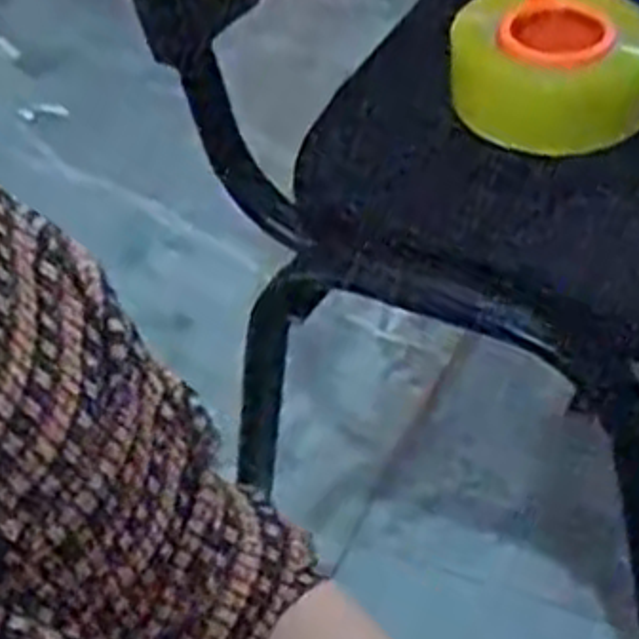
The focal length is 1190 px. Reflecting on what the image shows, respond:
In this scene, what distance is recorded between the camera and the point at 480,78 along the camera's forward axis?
2.528ft

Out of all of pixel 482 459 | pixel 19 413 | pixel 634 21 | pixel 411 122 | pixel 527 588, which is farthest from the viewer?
pixel 482 459

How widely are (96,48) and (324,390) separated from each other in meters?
0.578

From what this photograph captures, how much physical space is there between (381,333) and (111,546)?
966 millimetres

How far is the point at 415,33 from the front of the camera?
79.7cm

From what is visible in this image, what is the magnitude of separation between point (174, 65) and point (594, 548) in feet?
1.809

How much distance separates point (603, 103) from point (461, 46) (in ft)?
0.321

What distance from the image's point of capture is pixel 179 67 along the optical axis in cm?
76.7

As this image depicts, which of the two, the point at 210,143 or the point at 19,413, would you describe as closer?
the point at 19,413

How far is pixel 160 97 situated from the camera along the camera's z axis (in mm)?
768

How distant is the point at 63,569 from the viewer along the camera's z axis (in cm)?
25.9

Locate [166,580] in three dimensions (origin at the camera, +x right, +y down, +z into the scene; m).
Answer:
(-0.037, 0.063, 0.288)

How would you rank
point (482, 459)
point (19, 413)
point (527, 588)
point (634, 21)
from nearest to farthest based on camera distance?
point (19, 413)
point (634, 21)
point (527, 588)
point (482, 459)

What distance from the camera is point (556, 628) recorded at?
959 mm

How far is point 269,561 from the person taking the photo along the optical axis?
316mm

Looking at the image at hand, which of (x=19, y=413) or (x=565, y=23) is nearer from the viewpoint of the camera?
(x=19, y=413)

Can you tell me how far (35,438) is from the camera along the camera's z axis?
24.7 cm

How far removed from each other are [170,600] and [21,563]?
5.1 centimetres

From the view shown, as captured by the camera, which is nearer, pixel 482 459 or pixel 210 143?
pixel 210 143

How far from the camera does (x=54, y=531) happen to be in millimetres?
255

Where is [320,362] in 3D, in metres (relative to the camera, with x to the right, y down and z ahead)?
(0.002, 0.046, 1.278)

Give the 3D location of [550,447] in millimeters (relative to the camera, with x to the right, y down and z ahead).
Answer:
(209, 116, 1064)

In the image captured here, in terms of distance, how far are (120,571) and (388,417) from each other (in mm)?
972
